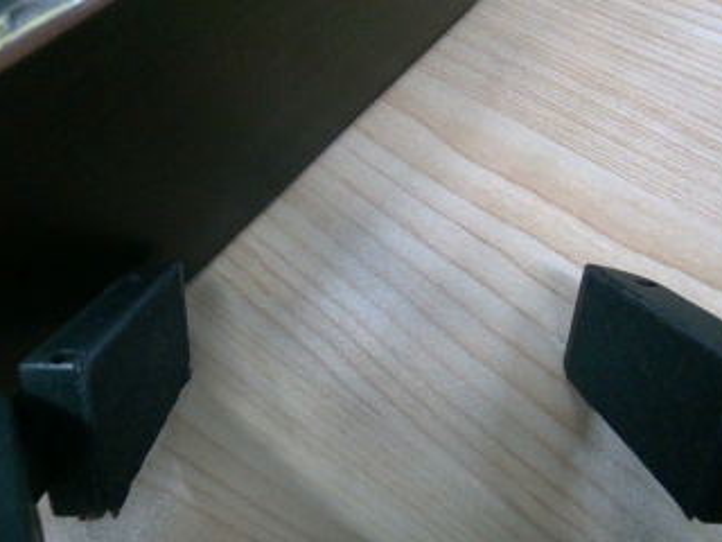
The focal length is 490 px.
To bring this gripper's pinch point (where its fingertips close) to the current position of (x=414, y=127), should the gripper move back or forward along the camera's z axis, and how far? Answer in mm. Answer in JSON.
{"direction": "forward", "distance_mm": 21}

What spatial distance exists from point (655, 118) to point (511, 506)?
0.11 meters

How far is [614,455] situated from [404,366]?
43 millimetres

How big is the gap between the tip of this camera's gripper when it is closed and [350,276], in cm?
0.8

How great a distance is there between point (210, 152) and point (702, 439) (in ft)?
0.28

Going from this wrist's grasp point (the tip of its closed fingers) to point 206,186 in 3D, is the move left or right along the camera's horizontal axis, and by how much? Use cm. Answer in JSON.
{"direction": "left", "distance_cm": 3.1}

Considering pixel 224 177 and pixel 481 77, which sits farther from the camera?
pixel 481 77

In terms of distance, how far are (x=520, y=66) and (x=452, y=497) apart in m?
0.12

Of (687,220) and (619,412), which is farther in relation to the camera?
(687,220)

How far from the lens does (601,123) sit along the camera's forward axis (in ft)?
0.45

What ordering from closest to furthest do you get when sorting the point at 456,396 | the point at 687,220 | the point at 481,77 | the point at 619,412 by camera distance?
the point at 619,412 → the point at 456,396 → the point at 687,220 → the point at 481,77

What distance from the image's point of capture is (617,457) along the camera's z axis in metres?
0.10

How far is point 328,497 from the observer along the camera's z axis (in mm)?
90

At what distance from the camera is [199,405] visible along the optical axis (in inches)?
3.81

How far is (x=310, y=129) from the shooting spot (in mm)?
114

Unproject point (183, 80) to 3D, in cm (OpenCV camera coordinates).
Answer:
(-2.7, -2.9, 7.2)

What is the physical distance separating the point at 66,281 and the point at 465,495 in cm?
7.8

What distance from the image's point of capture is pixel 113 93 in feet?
0.21

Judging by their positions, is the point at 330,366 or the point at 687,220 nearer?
the point at 330,366

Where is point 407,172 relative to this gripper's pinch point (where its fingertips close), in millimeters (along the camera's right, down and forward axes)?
(10, -34, 14)

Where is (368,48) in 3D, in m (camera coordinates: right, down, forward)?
(0.002, -0.053, 0.116)

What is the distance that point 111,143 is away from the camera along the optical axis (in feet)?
0.22

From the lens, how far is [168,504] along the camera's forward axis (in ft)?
0.29

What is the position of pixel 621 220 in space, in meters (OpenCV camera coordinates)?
(0.063, -0.012, 0.122)

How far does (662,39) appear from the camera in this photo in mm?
155

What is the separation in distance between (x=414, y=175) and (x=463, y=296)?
0.04 metres

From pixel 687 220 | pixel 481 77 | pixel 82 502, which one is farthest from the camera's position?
pixel 481 77
